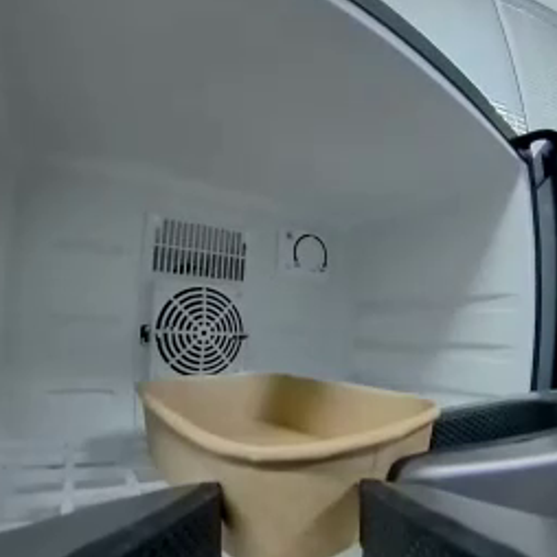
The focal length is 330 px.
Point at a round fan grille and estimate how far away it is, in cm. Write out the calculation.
Location: (198, 323)
Endpoints: (156, 331), (242, 331)
Size in pixels = 242 - 156 = 86 px
True size ≈ 7.8 cm
Depth = focal length × true size / size in pixels = 330 × 7.8 / 86 = 29.9 cm
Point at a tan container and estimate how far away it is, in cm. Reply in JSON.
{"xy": [281, 468], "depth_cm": 9.0}
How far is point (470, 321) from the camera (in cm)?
26.0
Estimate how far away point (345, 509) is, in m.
0.097
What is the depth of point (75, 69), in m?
0.129
